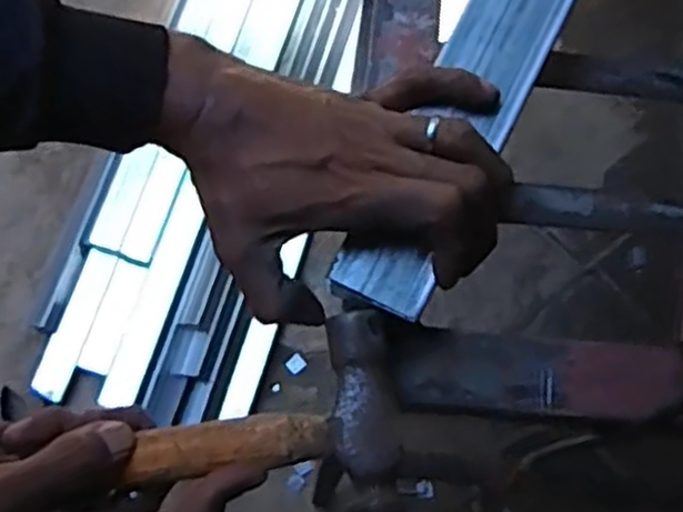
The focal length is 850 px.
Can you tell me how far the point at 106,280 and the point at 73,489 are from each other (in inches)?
39.45

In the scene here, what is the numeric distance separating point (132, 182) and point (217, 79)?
3.326 ft

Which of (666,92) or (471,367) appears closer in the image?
(471,367)

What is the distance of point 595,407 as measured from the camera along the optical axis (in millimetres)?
416

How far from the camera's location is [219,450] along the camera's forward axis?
0.401 meters

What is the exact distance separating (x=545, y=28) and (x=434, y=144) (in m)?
0.094

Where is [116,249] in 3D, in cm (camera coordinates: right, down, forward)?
(-35.4, -1.1, 135.0)

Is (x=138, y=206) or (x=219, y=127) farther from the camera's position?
(x=138, y=206)

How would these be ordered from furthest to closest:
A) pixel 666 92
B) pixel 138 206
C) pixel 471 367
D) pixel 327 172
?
1. pixel 138 206
2. pixel 666 92
3. pixel 471 367
4. pixel 327 172

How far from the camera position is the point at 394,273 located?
0.413 metres

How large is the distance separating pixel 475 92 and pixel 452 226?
8.2 centimetres

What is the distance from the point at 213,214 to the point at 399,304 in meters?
0.097

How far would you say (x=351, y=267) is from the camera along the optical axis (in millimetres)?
418

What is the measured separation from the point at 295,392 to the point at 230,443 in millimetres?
933

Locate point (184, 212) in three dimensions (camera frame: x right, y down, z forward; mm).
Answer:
(-247, -69, 1350)

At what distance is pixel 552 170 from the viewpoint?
1.443 meters

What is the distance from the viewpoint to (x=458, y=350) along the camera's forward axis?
1.420ft

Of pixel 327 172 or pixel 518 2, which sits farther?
pixel 518 2

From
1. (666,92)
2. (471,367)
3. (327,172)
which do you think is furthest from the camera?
(666,92)

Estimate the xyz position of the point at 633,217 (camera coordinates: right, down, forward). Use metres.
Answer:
(0.156, -0.021, 0.453)

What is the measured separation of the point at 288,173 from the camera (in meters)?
0.389

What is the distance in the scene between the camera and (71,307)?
4.402 feet

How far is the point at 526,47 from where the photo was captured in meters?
0.431
